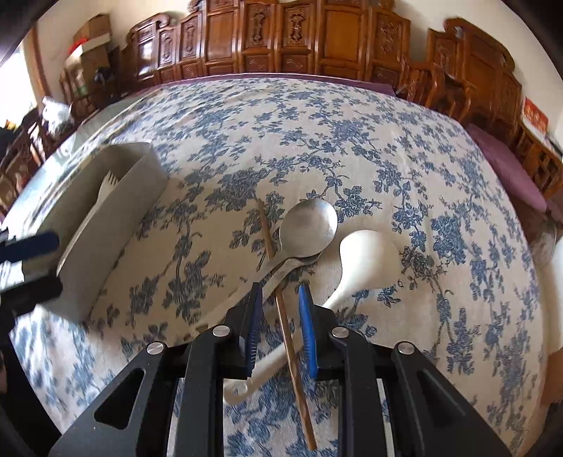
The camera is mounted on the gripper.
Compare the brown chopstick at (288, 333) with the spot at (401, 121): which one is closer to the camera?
The brown chopstick at (288, 333).
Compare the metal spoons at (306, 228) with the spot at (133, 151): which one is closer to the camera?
The metal spoons at (306, 228).
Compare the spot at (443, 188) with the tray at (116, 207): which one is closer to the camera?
The tray at (116, 207).
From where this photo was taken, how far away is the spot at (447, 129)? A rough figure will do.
34 centimeters.
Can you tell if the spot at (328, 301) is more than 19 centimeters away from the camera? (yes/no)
No.
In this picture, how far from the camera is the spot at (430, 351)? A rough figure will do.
12 centimeters.
